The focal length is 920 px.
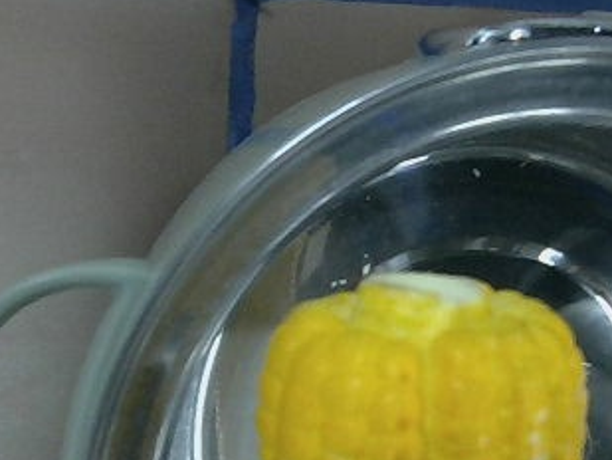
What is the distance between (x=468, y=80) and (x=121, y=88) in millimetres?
157

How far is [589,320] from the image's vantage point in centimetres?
29.8

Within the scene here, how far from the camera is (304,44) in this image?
328mm

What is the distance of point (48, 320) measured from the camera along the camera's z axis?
33.2cm

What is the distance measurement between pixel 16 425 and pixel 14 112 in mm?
112

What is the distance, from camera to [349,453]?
12.5 cm

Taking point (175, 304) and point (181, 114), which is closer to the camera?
point (175, 304)

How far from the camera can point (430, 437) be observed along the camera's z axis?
12.3 centimetres

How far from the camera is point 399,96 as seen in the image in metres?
0.200

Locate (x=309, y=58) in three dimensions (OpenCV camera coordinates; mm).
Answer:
(2, -61, 328)

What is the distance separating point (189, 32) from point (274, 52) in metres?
0.030

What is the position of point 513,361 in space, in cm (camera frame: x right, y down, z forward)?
(2.9, 1.8, 12.6)

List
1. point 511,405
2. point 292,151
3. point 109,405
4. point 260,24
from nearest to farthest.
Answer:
point 511,405
point 292,151
point 109,405
point 260,24

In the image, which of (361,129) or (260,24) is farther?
(260,24)

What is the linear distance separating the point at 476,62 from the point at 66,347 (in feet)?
0.643

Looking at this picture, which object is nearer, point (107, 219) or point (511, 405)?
point (511, 405)

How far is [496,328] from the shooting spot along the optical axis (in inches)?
5.12

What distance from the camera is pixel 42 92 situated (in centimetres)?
32.3

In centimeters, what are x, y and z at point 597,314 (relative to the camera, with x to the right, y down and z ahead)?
(9.6, 2.8, 29.8)

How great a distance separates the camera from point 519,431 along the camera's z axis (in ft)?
0.406

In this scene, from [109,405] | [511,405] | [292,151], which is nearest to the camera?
[511,405]

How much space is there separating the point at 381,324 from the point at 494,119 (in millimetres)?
95
